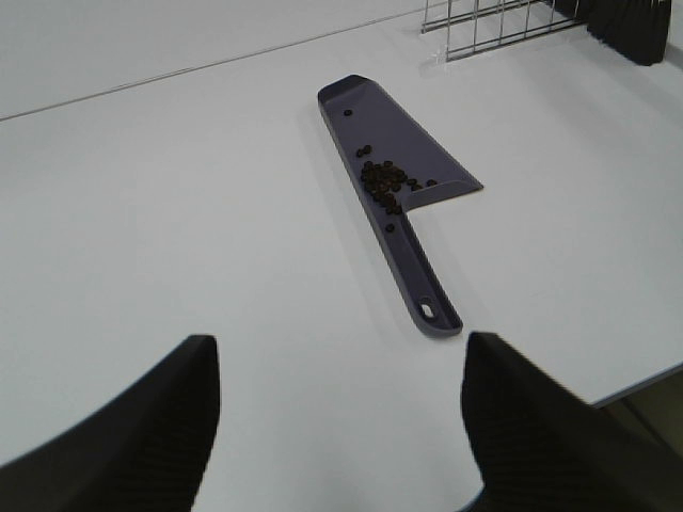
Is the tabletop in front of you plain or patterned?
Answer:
Plain
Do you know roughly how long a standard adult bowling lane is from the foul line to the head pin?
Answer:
It is about 60 feet, or roughly 18.3 metres.
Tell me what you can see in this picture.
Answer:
A dark grey scoop-like tool with small dark brown beans in it lies on a white table, with part of a wire rack at the top edge and two dark gripper fingers at the bottom.
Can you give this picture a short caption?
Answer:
Dark scoop on a white table
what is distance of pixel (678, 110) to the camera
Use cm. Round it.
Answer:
Roughly 56 cm.
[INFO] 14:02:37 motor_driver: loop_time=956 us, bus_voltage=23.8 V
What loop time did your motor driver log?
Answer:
The logged loop time was 956 us.
